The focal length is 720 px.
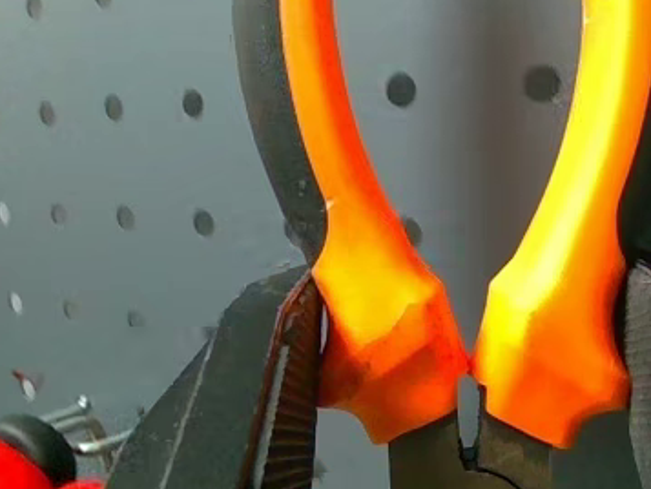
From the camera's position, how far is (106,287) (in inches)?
6.91

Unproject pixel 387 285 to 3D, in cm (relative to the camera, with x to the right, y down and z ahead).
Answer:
(0.7, 0.5, 8.4)

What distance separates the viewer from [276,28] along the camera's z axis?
0.080 meters

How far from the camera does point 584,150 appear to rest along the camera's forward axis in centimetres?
8.2

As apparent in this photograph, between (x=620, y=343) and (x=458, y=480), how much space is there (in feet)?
0.089

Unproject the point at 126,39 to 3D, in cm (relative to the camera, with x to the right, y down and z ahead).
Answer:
(-4.2, -4.4, 15.7)

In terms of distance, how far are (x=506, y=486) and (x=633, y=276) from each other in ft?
0.102

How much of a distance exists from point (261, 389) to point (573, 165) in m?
0.044

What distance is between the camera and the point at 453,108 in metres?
0.117

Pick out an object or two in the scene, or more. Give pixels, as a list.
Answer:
- pivot (464, 422)

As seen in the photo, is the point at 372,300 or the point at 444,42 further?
the point at 444,42

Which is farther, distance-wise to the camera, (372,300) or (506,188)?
(506,188)

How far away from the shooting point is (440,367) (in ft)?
0.282

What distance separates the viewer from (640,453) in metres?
0.084

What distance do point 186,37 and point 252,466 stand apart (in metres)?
0.105

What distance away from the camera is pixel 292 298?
83 millimetres

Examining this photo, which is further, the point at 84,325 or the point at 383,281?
the point at 84,325

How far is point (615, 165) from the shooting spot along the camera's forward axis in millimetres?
81
